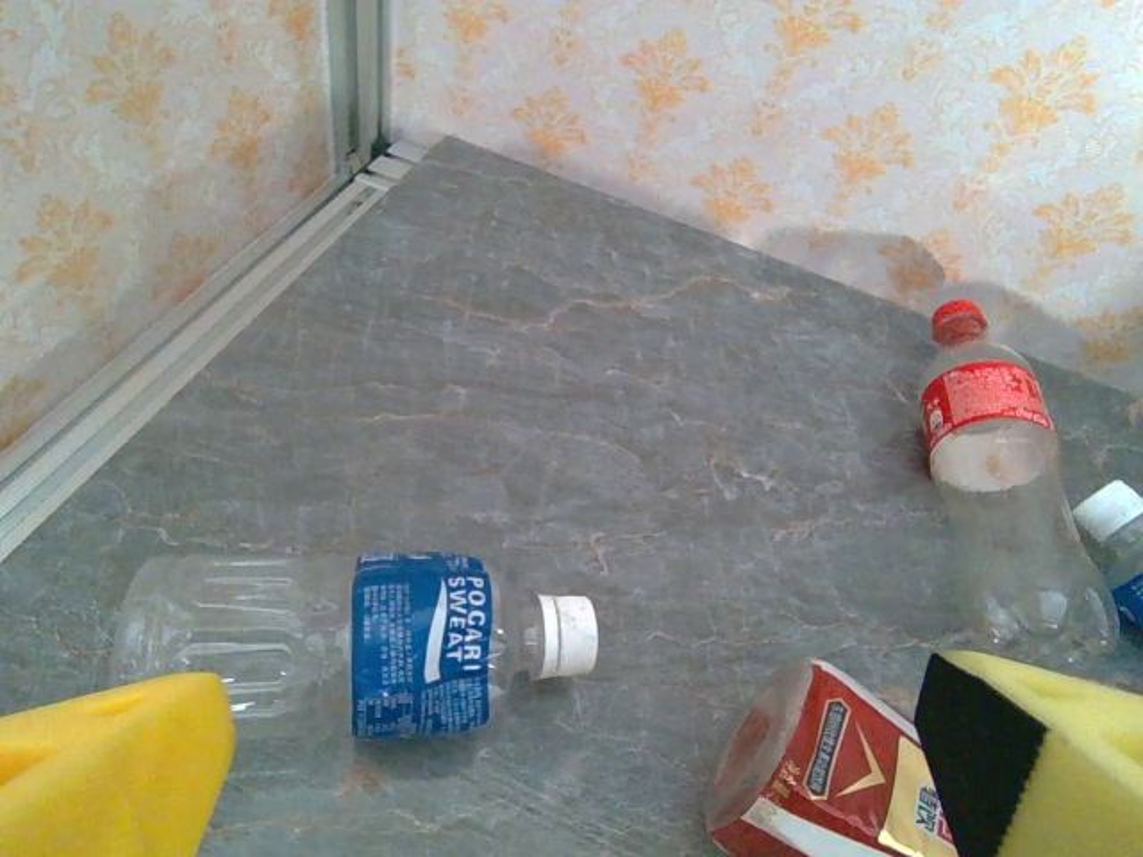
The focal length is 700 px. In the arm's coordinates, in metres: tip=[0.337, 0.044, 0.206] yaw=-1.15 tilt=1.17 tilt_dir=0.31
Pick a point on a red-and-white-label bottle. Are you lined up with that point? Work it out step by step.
Red-and-white-label bottle: at (813, 768)
Where the gripper would land if it went straight down: below the picture
Gap right in the picture ≈ 0.110 m
Gap up in the picture ≈ 0.030 m
Picture right, in the arm's axes = (cos(yaw), sin(yaw)) = (cos(-1.15), sin(-1.15)) = (0.408, -0.913)
Picture up, in the arm's axes = (-sin(yaw), cos(yaw)) = (0.913, 0.408)
Move = gap right × picture right + gap up × picture up = 0.110 × (0.408, -0.913) + 0.030 × (0.913, 0.408) = (0.072, -0.088) m
Target = tip + move = (0.337, 0.044) + (0.072, -0.088) = (0.409, -0.044) m
Length of the move = √(0.072² + (-0.088)²) = 0.114 m
Lined up (within 0.02 m)? 0.114 ≥ 0.02, so no
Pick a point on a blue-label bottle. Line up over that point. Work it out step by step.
Blue-label bottle: at (358, 643)
Where the gripper would land if it went straight down: below the picture
Gap right in the picture ≈ -0.040 m
Gap up in the picture ≈ 0.062 m
Picture right, in the arm's axes = (cos(yaw), sin(yaw)) = (cos(-1.15), sin(-1.15)) = (0.408, -0.913)
Picture up, in the arm's axes = (-sin(yaw), cos(yaw)) = (0.913, 0.408)
Move = gap right × picture right + gap up × picture up = -0.040 × (0.408, -0.913) + 0.062 × (0.913, 0.408) = (0.040, 0.062) m
Target = tip + move = (0.337, 0.044) + (0.040, 0.062) = (0.377, 0.106) m
Length of the move = √(0.040² + 0.062²) = 0.074 m
Lined up before the move (within 0.02 m)? 0.074 ≥ 0.02, so no
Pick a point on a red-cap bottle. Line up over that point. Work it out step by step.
Red-cap bottle: at (1001, 482)
Where the gripper would land if it went straight down: below the picture
Gap right in the picture ≈ 0.257 m
Gap up in the picture ≈ 0.175 m
Picture right, in the arm's axes = (cos(yaw), sin(yaw)) = (cos(-1.15), sin(-1.15)) = (0.408, -0.913)
Picture up, in the arm's axes = (-sin(yaw), cos(yaw)) = (0.913, 0.408)
Move = gap right × picture right + gap up × picture up = 0.257 × (0.408, -0.913) + 0.175 × (0.913, 0.408) = (0.265, -0.163) m
Target = tip + move = (0.337, 0.044) + (0.265, -0.163) = (0.602, -0.119) m
Length of the move = √(0.265² + (-0.163)²) = 0.311 m
Lined up before the move (within 0.02 m)? 0.311 ≥ 0.02, so no
